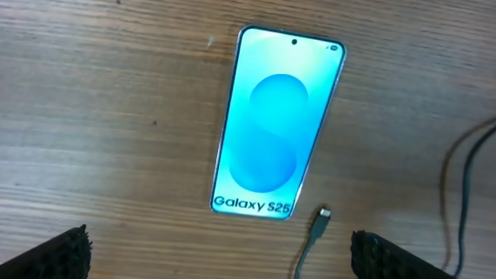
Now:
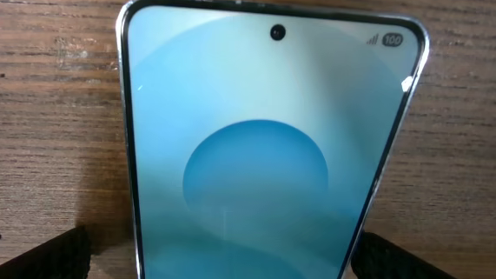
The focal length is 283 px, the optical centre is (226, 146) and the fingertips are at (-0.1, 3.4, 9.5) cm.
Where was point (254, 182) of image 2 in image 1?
[278, 101]
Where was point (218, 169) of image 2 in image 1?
[265, 93]
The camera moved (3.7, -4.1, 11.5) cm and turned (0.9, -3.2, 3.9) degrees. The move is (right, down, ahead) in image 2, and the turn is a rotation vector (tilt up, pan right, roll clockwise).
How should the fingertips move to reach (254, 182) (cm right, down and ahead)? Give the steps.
Same point in image 1: (278, 101)
Lens distortion: small
Without the rotation = (278, 101) rotated by (-0.9, 3.2, -3.9) degrees = (291, 101)
Disparity in y = 101 − 182 = -81 px
Pixels from centre = 101 − 146 = -45 px
Depth = (focal length × move down − pixels from centre × move ahead) / disparity = (283 × (-4.1) − (-45) × 11.5) / (-81) = (-1160.3 − (-517.5)) / (-81) = -642.8 / (-81) = 7.9 cm
Right of the camera = (x − centre x) × depth / focal length = (254 − 226) × 7.9 / 283 = 0.8 cm
Down from the camera = (y − centre y) × depth / focal length = (182 − 146) × 7.9 / 283 = 1.0 cm
From the fingertips = (right, down, depth) − fingertips = (0.8, 1.0, 7.9) − (-0.1, 3.4, 9.5) = (0.9, -2.4, -1.6) cm
Would the fingertips close on that exact spot? no
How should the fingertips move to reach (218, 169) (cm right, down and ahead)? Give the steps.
Same point in image 1: (265, 93)
Lens distortion: small
Without the rotation = (265, 93) rotated by (-0.9, 3.2, -3.9) degrees = (278, 94)
Disparity in y = 94 − 169 = -75 px
Pixels from centre = 94 − 146 = -52 px
Depth = (focal length × move down − pixels from centre × move ahead) / disparity = (283 × (-4.1) − (-52) × 11.5) / (-75) = (-1160.3 − (-598)) / (-75) = -562.3 / (-75) = 7.5 cm
Right of the camera = (x − centre x) × depth / focal length = (218 − 226) × 7.5 / 283 = -0.2 cm
Down from the camera = (y − centre y) × depth / focal length = (169 − 146) × 7.5 / 283 = 0.6 cm
From the fingertips = (right, down, depth) − fingertips = (-0.2, 0.6, 7.5) − (-0.1, 3.4, 9.5) = (-0.1, -2.8, -2.0) cm
Would the fingertips close on that exact spot? no
